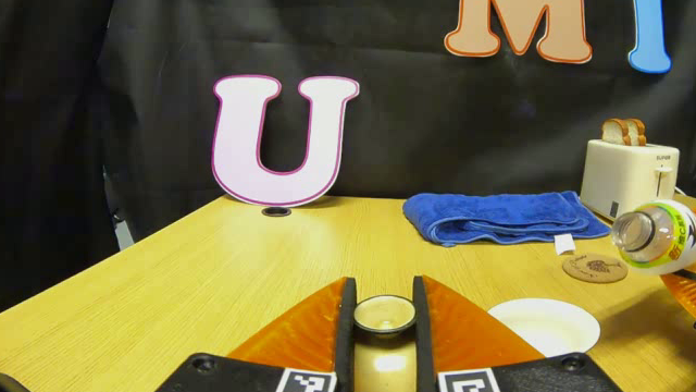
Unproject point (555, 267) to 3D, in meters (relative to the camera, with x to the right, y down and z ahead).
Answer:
(0.238, 0.109, 0.356)

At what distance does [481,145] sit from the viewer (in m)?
0.619

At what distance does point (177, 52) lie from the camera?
1.838ft

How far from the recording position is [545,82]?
0.548m

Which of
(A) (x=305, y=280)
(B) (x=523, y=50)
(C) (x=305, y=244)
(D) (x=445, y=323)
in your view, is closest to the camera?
(D) (x=445, y=323)

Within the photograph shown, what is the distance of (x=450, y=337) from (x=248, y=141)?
0.583 meters

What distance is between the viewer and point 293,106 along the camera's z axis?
0.622 meters

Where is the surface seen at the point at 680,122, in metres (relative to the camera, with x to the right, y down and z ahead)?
(0.732, -0.133, 0.495)

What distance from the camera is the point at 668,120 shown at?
1.646ft

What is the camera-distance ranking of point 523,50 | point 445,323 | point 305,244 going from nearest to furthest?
point 445,323, point 305,244, point 523,50

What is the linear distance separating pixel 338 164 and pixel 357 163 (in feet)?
0.167

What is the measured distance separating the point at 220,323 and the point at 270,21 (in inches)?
22.74

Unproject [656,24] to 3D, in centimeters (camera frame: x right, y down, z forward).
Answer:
(66.2, -37.5, 43.5)

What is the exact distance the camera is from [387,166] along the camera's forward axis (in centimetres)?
65.0

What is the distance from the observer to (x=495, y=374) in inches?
3.10

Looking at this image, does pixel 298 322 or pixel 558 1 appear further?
pixel 558 1

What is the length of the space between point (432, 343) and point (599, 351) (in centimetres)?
20.0

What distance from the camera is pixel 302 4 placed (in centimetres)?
55.4

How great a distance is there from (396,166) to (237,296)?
43.1cm

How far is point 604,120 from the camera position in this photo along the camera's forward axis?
54.8 centimetres

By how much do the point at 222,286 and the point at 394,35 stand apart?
538mm

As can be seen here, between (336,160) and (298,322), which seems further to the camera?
(336,160)

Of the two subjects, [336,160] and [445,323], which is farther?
[336,160]
